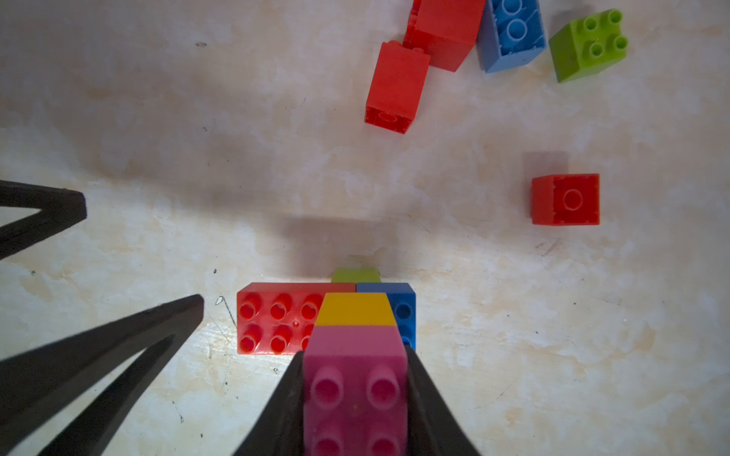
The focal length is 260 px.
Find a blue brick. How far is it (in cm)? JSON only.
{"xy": [505, 53], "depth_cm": 16.8}
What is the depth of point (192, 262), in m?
0.185
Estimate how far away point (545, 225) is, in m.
0.184
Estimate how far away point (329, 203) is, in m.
0.183
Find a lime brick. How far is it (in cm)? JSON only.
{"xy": [589, 45], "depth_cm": 16.0}
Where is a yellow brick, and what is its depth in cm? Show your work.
Pixel: (348, 309)
Edge pixels: (320, 309), (391, 309)
Apparent size = 391 - 320 = 71 px
Real size ≈ 3.0 cm
Depth = focal length × real size / apparent size = 260 × 3.0 / 71 = 11.0 cm
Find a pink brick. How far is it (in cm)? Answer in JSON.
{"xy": [356, 361], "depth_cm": 7.7}
